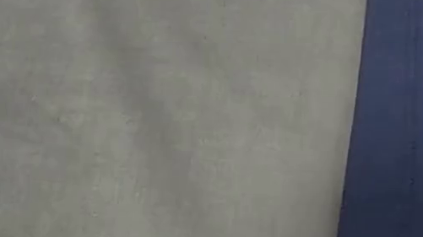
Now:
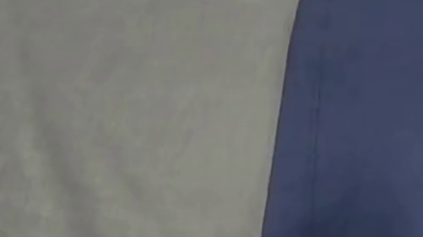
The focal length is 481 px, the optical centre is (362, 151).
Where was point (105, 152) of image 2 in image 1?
[163, 12]
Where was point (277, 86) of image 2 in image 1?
out of view
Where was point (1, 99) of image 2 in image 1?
out of view
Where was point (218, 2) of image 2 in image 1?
out of view
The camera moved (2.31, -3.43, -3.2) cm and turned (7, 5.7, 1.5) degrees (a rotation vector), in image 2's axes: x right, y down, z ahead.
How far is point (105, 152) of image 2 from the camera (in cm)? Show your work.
In image 1: (163, 12)
Lens distortion: too large to triangulate
Estimated depth ≈ 21.7 cm
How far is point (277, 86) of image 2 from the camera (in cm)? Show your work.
In image 1: out of view, so can't triangulate
Estimated depth ≈ 25.1 cm
